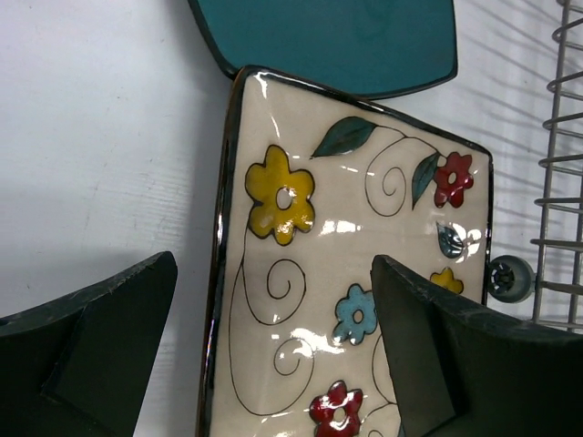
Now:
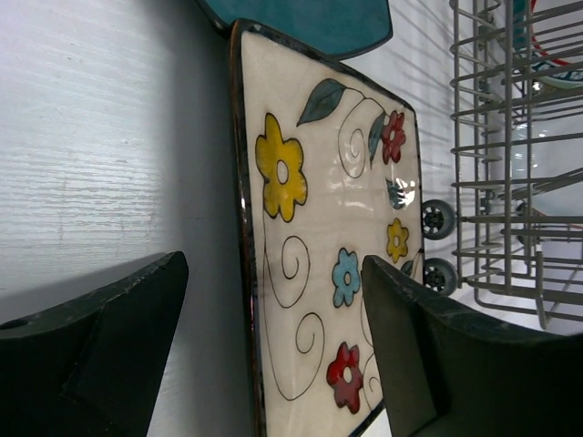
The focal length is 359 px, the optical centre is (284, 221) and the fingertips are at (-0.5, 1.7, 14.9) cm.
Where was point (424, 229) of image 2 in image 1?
[489, 287]
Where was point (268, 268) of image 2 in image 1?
[244, 281]
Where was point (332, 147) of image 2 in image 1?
[355, 183]
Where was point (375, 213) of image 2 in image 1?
[414, 256]
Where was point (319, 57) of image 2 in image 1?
[340, 97]
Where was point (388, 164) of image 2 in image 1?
[443, 208]
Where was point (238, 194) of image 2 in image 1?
[217, 210]
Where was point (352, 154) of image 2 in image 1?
[385, 192]
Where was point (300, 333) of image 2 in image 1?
[280, 354]
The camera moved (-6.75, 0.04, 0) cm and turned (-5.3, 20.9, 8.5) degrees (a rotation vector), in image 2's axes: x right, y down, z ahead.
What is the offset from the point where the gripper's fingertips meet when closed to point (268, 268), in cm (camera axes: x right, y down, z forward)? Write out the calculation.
In image 1: (244, 281)
Lens distortion: small
Corrected for the turn = (244, 281) rotated by (5.3, -20.9, -8.5) degrees = (109, 268)
Shift in x = 109 − 268 = -159 px
Pixels from centre = 109 − 284 = -175 px
Depth = (focal length × move right − pixels from centre × move ahead) ÷ shift = (359 × (-6.75) − (-175) × 0) ÷ (-159) = (-2423.25 − 0) ÷ (-159) = -2423.25 ÷ (-159) = 15.2 cm
Right of the camera = (x − centre x) × depth ÷ focal length = (268 − 284) × 15.2 ÷ 359 = -0.7 cm
Down from the camera = (y − centre y) × depth ÷ focal length = (268 − 221) × 15.2 ÷ 359 = 2.0 cm
Offset = (right, down, depth) − fingertips = (-0.7, 2.0, 15.2) − (-0.5, 1.7, 14.9) = (-0.2, 0.3, 0.3) cm
Between the fingers? yes
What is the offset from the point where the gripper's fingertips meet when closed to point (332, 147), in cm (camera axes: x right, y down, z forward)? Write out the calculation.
In image 1: (355, 183)
Lens distortion: small
Corrected for the turn = (355, 183) rotated by (5.3, -20.9, -8.5) degrees = (214, 148)
Shift in x = 214 − 332 = -118 px
Pixels from centre = 214 − 284 = -70 px
Depth = (focal length × move right − pixels from centre × move ahead) ÷ shift = (359 × (-6.75) − (-70) × 0) ÷ (-118) = (-2423.25 − 0) ÷ (-118) = -2423.25 ÷ (-118) = 20.5 cm
Right of the camera = (x − centre x) × depth ÷ focal length = (332 − 284) × 20.5 ÷ 359 = 2.7 cm
Down from the camera = (y − centre y) × depth ÷ focal length = (147 − 221) × 20.5 ÷ 359 = -4.2 cm
Offset = (right, down, depth) − fingertips = (2.7, -4.2, 20.5) − (-0.5, 1.7, 14.9) = (3.2, -5.9, 5.6) cm
Between the fingers? no
